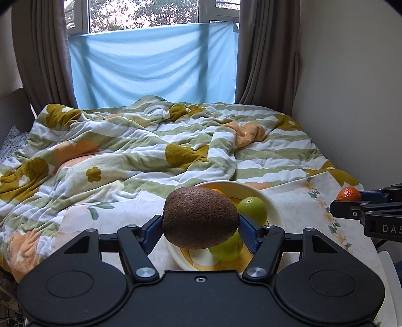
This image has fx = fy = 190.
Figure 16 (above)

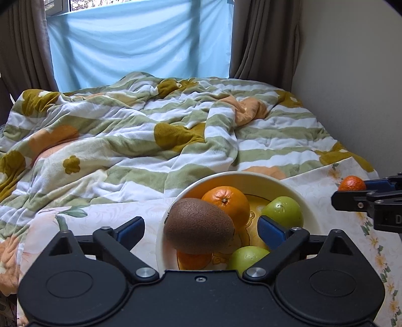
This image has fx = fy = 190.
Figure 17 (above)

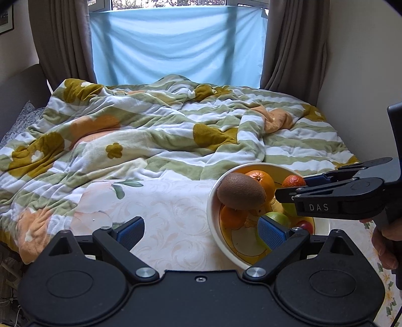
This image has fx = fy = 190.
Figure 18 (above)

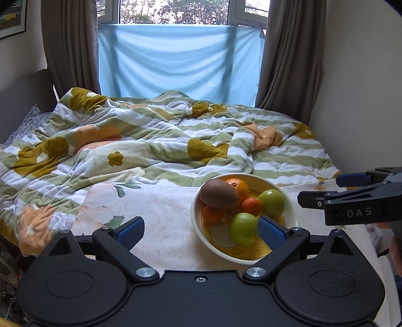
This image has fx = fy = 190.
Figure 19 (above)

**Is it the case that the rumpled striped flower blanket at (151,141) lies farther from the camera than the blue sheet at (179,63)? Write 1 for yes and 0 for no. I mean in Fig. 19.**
0

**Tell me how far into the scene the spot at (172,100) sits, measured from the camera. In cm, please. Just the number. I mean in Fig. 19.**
110.9

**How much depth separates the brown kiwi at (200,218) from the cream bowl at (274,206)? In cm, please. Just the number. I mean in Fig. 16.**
18.6

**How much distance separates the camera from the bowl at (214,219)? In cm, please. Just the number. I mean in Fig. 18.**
24.3

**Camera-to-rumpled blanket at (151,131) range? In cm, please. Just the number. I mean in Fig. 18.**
65.9

